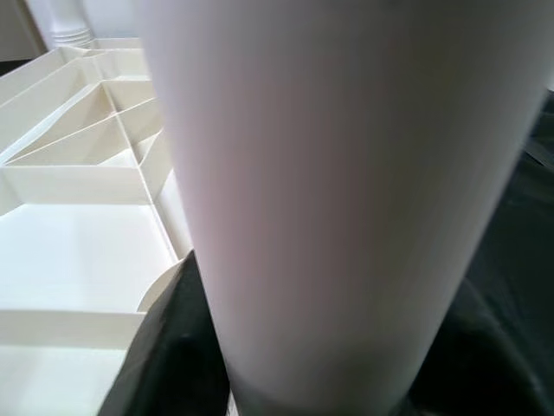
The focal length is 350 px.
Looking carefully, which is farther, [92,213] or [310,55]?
[92,213]

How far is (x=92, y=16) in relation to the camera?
45.3cm

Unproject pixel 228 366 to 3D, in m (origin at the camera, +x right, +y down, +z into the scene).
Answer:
(-0.008, 0.028, 0.061)

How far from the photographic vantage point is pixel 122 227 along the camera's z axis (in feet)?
0.734

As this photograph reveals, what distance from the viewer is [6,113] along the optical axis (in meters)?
0.315

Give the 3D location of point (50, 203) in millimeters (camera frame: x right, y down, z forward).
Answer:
(-160, 0, 247)

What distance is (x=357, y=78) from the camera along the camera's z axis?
1.58 inches

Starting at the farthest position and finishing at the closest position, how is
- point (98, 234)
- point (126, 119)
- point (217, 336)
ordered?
point (126, 119)
point (98, 234)
point (217, 336)

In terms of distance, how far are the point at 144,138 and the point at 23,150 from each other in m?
0.091

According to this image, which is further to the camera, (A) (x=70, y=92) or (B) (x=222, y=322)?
(A) (x=70, y=92)

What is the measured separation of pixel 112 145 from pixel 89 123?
59 mm

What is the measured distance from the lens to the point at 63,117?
311mm

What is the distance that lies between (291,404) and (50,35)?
22.58 inches

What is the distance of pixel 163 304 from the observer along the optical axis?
61mm

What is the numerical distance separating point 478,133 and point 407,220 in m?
0.014

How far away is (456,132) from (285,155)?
0.070 ft

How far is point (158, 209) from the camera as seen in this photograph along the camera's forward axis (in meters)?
0.238

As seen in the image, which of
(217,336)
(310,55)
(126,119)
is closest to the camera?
(310,55)

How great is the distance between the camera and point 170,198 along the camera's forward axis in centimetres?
24.7

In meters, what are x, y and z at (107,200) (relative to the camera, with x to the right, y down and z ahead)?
(-0.119, -0.002, 0.245)

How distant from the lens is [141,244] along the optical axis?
210 millimetres

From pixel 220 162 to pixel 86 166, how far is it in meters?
0.229

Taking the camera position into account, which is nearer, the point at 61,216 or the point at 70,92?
the point at 61,216
